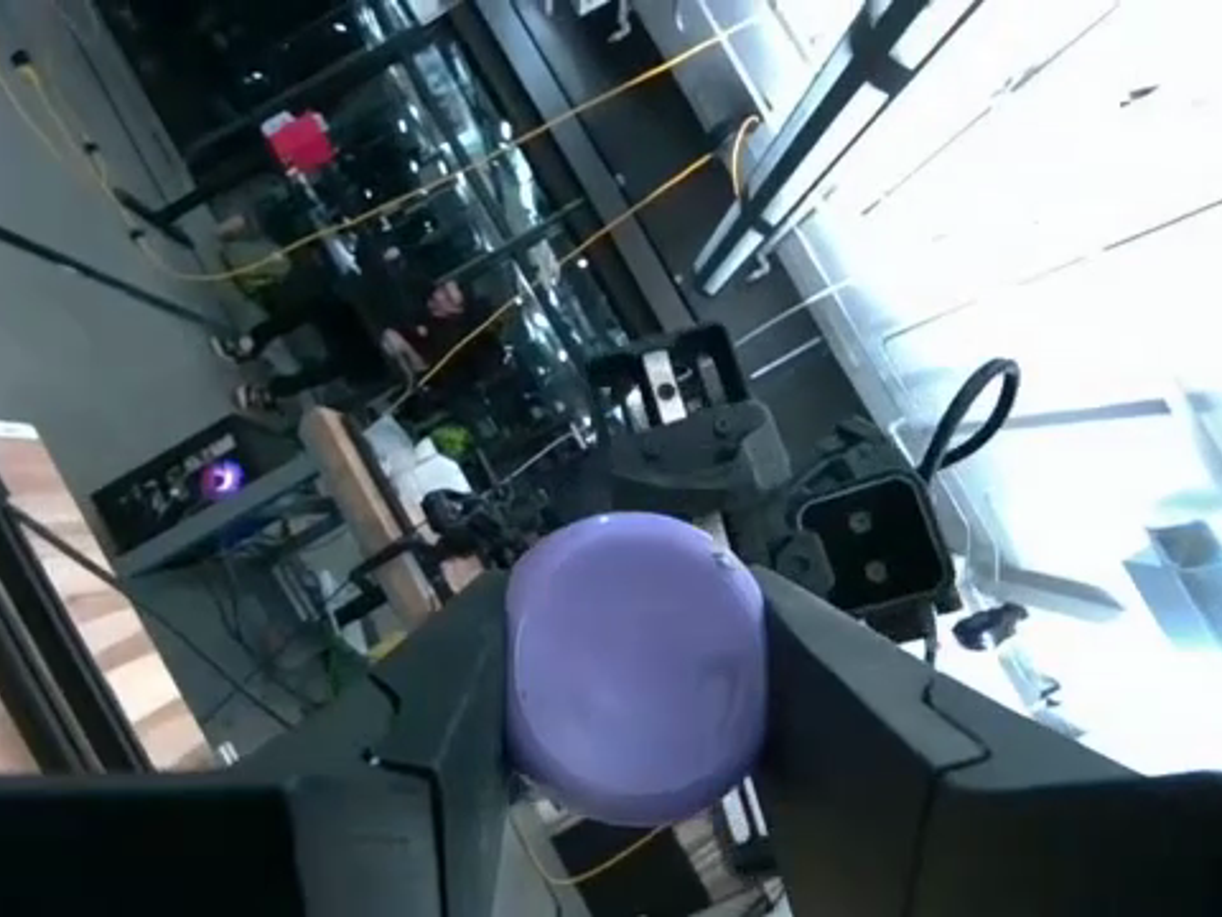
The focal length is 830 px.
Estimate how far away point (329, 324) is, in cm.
455.4
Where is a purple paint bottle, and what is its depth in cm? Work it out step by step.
Location: (632, 666)
Edges: (636, 513), (636, 826)
Span in the image = 826 - 513 = 313 px
Real span ≈ 3.3 cm
Distance from the camera = focal length × real span / span in the image = 830 × 3.3 / 313 = 8.8 cm
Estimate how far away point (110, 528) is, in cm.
230.3
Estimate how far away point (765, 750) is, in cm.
8.9
